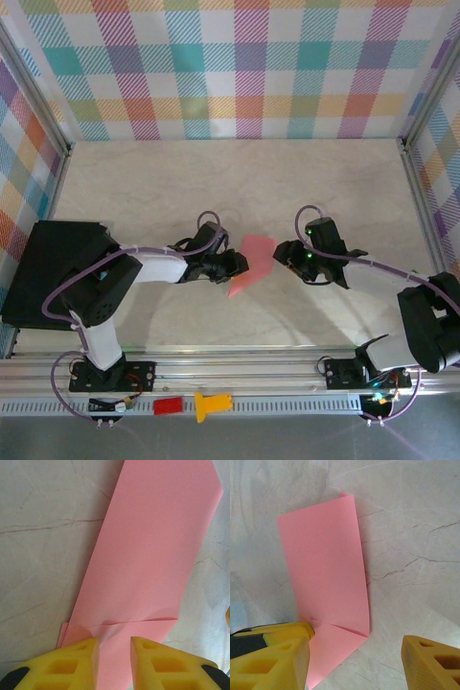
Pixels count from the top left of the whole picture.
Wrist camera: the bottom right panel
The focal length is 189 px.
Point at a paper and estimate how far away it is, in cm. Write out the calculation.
Pixel: (325, 566)
Opposite edges: (314, 505), (344, 660)
Span in the image = √((344 - 314)² + (660 - 505)²) = 158 px
Physical span ≈ 13.6 cm
Depth = focal length · physical span / span in the image = 189 · 13.6 / 158 = 16.3 cm
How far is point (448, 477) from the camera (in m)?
0.09
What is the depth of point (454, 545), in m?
0.09
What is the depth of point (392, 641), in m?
0.13
